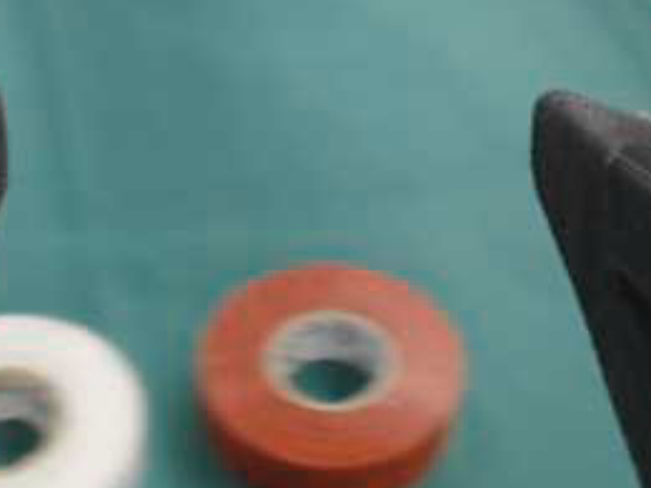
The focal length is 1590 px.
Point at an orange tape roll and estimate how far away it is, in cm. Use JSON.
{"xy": [329, 364], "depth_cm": 47.7}
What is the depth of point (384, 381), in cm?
45.2
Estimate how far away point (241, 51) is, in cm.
59.4
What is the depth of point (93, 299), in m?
0.496
